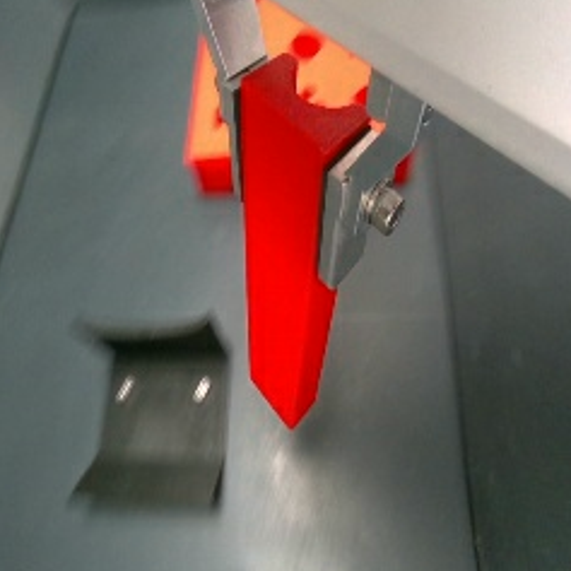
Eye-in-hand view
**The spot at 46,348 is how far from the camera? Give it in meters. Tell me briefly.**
Looks like 0.386 meters.

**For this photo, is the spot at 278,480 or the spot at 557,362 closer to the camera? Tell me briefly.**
The spot at 557,362 is nearer.

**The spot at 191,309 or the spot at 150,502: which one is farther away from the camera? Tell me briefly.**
The more distant is the spot at 191,309.

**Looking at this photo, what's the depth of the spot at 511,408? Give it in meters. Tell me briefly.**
It's about 0.288 meters away.

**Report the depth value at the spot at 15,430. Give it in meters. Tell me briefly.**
It's 0.360 meters away.

